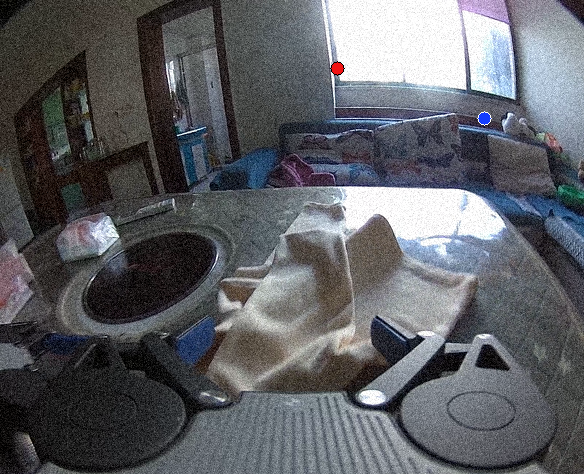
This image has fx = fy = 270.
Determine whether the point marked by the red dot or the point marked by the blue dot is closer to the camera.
point marked by the blue dot

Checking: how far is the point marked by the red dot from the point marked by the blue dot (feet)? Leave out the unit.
4.9

